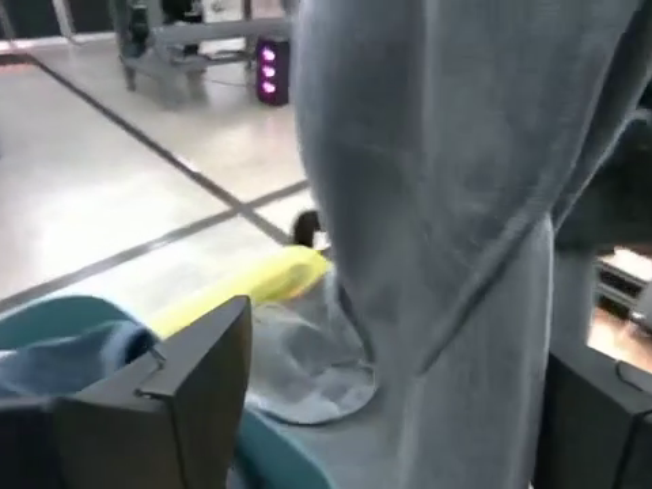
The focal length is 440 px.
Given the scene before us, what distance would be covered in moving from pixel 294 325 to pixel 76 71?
477.8 centimetres

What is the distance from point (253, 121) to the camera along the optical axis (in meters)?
3.46

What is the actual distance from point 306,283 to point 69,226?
212.6cm

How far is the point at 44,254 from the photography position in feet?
6.64

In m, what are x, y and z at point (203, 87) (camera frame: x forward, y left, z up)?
(4.054, 1.111, 1.425)

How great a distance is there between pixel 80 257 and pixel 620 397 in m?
2.26

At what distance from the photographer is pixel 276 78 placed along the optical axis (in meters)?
3.71

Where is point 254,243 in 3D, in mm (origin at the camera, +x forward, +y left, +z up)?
(2153, 342, 2)

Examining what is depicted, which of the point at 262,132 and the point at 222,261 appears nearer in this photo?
the point at 222,261

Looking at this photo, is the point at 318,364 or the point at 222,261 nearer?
the point at 318,364

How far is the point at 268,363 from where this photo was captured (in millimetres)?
410

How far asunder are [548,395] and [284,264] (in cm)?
41.1

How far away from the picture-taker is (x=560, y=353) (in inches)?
3.05

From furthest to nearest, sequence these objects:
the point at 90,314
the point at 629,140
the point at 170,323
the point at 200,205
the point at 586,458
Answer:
the point at 200,205, the point at 170,323, the point at 90,314, the point at 629,140, the point at 586,458

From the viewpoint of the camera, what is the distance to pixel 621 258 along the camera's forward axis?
1.945 feet

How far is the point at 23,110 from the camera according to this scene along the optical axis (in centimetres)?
340.7

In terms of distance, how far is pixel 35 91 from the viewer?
3.76 metres

